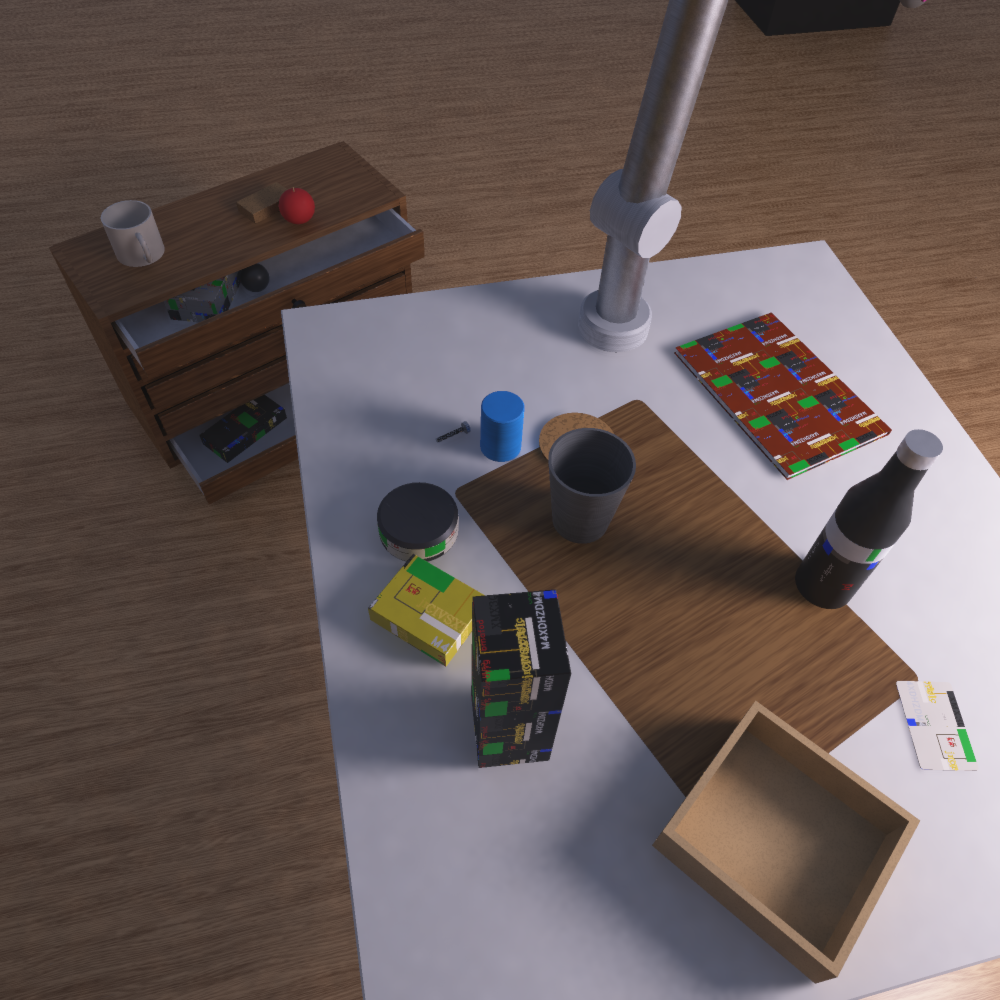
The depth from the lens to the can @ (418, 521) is 84.3 centimetres.
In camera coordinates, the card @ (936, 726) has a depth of 76.8 centimetres.
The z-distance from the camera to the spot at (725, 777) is 73.1 centimetres.
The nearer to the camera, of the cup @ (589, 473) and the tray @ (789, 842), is the tray.
